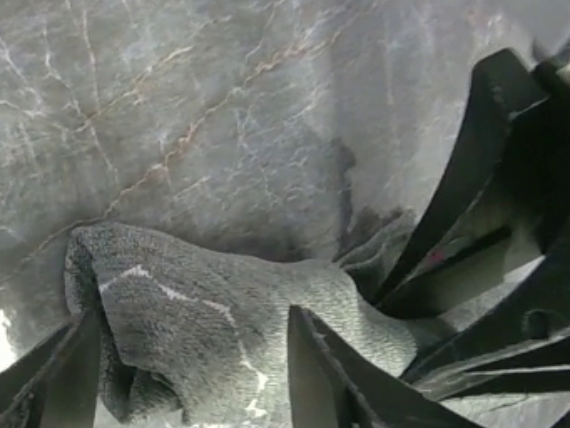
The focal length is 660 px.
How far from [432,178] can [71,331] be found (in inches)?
7.84

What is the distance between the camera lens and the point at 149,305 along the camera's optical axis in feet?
0.556

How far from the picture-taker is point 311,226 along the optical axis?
238 mm

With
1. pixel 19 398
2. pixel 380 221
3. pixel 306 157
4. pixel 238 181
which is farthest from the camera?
pixel 380 221

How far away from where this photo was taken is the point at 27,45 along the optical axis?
0.154m

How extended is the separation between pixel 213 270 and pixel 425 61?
142 millimetres

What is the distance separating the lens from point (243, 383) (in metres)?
0.175

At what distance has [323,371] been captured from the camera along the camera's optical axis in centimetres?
10.8

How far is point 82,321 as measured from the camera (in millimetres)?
133

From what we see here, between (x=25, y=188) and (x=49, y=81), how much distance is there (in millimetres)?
27

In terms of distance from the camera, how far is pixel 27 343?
164 mm

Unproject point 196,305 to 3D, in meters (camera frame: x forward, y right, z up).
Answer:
(0.173, -0.024, -0.024)

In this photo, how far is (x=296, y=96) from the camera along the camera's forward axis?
0.224 m

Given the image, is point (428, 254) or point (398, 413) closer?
point (398, 413)

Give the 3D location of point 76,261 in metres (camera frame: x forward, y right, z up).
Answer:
(0.169, -0.056, -0.013)

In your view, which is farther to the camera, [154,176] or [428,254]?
[428,254]

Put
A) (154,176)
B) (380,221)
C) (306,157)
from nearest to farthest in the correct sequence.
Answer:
(154,176), (306,157), (380,221)

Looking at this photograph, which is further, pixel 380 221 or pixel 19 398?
pixel 380 221

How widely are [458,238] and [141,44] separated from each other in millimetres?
112

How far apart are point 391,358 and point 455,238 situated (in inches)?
1.68

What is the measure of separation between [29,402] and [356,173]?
0.180 meters

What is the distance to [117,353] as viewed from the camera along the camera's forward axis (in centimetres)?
17.0

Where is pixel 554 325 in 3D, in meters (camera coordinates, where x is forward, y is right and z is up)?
(0.178, 0.069, -0.029)
